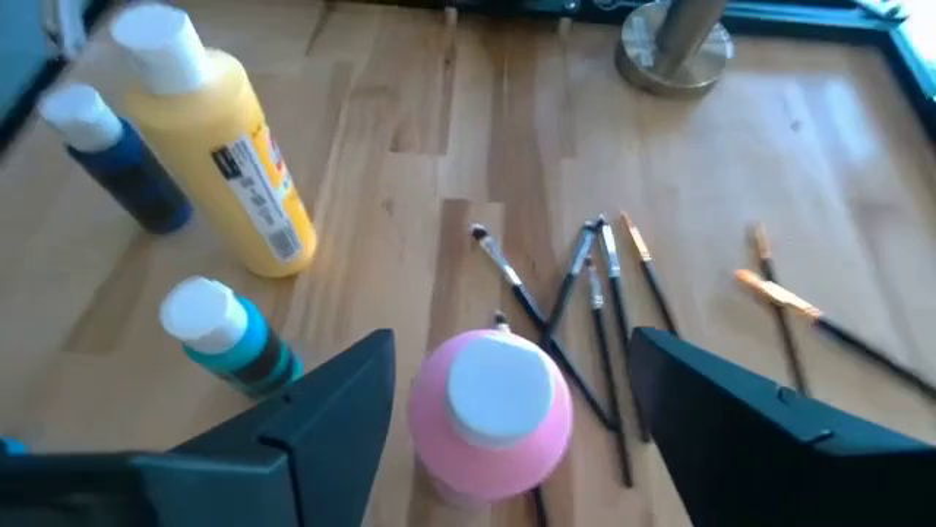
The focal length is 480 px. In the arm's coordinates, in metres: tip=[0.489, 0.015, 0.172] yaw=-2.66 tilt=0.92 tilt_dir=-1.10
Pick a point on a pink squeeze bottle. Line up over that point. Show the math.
Pink squeeze bottle: pixel (490, 403)
Spot straight below the gripper: (518, 365)
Error right in the image ~ -0.007 m
Error up in the image ~ -0.010 m
Image right, in the arm's axes = (cos(yaw), sin(yaw)) = (cos(-2.66), sin(-2.66)) = (-0.886, -0.463)
Image up, in the arm's axes = (-sin(yaw), cos(yaw)) = (0.463, -0.886)
Move = error right * image right + error up * image up = -0.007 * (-0.886, -0.463) + (-0.010) * (0.463, -0.886) = (0.002, 0.012) m
Target = tip + move = (0.489, 0.015) + (0.002, 0.012) = (0.491, 0.027) m
Distance to move = sqrt(0.002**2 + 0.012**2) = 0.012 m
Lined up before moving (within 0.02 m)? 0.012 < 0.02, so yes
